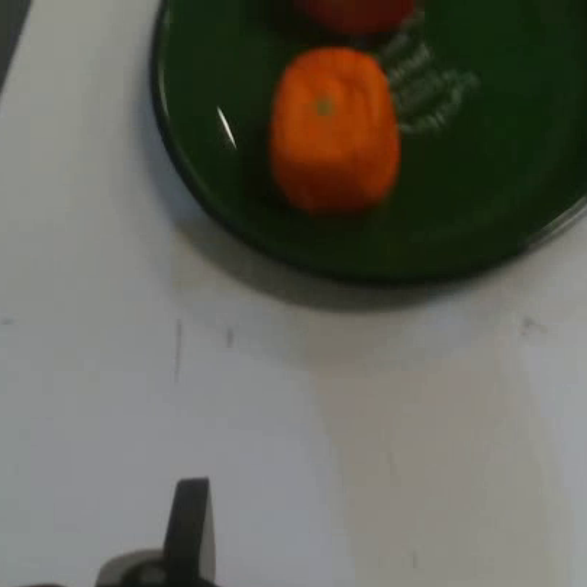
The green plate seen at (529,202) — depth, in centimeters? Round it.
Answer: 39cm
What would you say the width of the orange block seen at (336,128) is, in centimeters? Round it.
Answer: 6cm
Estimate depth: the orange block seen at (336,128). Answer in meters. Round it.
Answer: 0.37m
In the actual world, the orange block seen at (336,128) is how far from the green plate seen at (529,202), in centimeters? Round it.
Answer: 9cm
